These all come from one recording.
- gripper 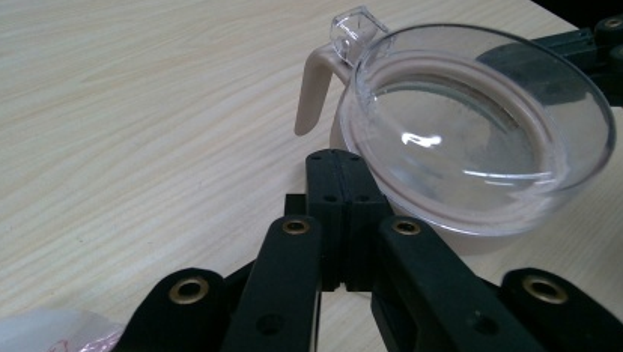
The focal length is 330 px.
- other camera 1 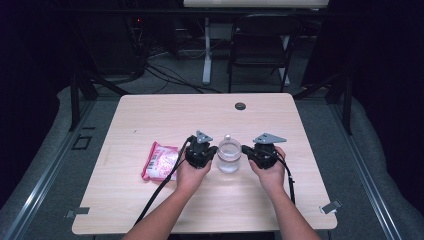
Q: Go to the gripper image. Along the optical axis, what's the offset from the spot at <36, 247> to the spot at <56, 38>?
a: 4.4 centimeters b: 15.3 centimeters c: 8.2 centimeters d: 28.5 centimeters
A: c
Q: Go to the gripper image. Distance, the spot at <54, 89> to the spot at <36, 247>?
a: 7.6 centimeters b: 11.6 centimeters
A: b
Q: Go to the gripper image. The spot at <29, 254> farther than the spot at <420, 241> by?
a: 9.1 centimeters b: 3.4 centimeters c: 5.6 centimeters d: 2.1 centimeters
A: a
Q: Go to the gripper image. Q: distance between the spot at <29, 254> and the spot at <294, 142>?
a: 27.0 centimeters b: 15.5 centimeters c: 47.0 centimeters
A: b
